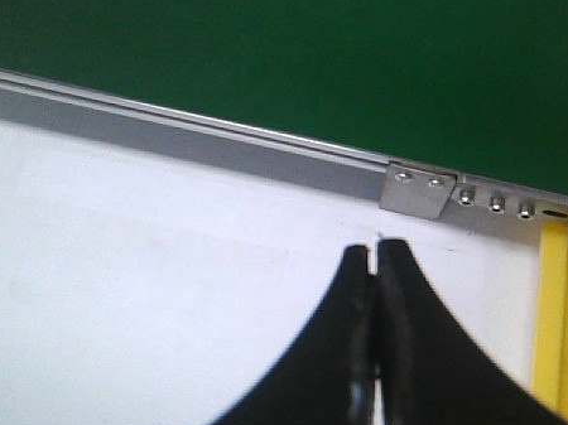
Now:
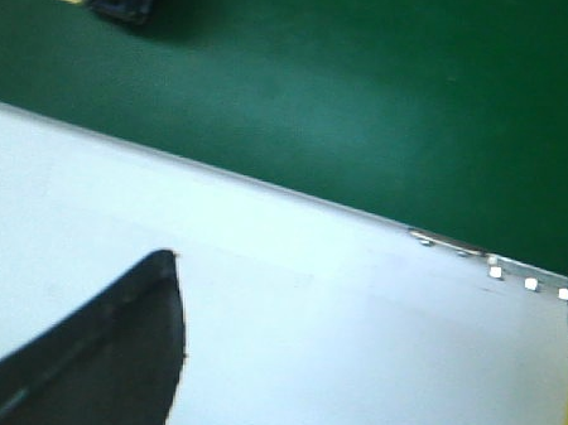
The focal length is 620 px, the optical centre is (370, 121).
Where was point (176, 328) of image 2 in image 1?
on the gripper
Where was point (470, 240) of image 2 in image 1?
[443, 164]
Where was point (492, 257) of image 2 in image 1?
[464, 177]
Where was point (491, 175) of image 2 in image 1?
[457, 115]
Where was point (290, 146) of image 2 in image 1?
[279, 99]
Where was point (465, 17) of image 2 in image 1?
out of view
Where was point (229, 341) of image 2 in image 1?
[207, 319]
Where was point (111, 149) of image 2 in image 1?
[86, 145]
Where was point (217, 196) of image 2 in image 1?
[193, 183]
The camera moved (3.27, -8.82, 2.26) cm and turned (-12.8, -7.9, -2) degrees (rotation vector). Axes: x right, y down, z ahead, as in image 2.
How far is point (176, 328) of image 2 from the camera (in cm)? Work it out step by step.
Match in image 1: it moves with the camera, so can't triangulate
Depth ≈ 10.7 cm
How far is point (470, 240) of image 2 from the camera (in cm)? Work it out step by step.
Match in image 1: (443, 164)
Lens distortion: small
Without the rotation = (443, 164) rotated by (12.8, 7.9, 2) degrees = (534, 28)
Disparity in y = 28 − 240 = -212 px
Pixels from centre = 28 − 121 = -93 px
Depth = (focal length × move down − pixels from centre × move ahead) ÷ disparity = (620 × (-8.82) − (-93) × 2.26) ÷ (-212) = (-5468.4 − (-210.18)) ÷ (-212) = -5258.22 ÷ (-212) = 24.8 cm
